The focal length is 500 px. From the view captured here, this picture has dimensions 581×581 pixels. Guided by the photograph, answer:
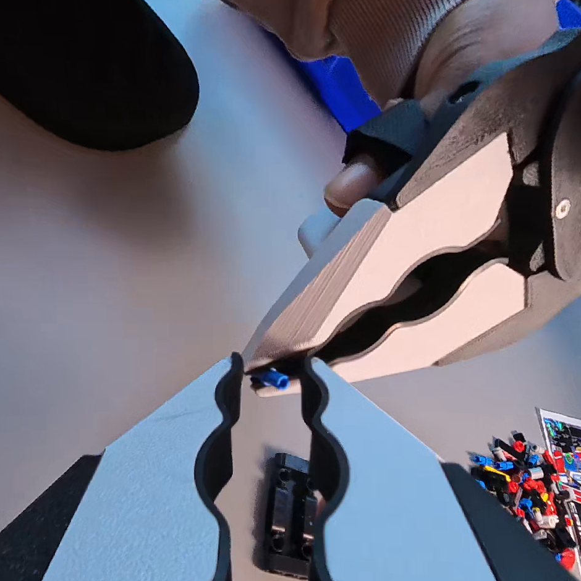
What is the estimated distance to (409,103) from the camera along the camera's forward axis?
0.609 feet

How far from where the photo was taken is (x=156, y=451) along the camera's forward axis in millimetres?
91

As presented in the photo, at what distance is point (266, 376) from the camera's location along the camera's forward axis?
154 millimetres

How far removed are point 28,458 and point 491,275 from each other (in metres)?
0.180

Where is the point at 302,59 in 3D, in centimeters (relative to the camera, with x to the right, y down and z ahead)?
(0.5, -10.6, 27.9)

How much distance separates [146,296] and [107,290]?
0.060 ft

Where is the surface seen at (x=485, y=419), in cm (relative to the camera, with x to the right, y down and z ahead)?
(13.8, 9.5, 34.5)

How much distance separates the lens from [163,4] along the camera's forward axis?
407mm

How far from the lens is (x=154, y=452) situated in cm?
9.1

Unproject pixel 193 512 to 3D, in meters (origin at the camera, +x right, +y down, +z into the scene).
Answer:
(-0.016, 0.037, 0.076)

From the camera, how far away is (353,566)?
66 mm

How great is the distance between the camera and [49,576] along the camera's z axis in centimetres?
6.3

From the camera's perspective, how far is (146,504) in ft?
0.254

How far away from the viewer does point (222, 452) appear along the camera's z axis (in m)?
0.097
